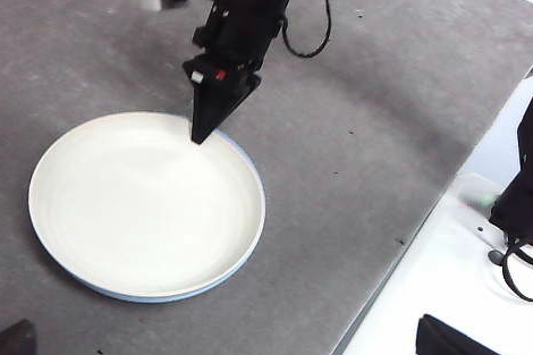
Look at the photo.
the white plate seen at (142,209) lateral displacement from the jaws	9 centimeters to the left
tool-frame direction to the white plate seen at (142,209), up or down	down
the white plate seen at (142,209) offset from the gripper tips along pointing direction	37 centimeters
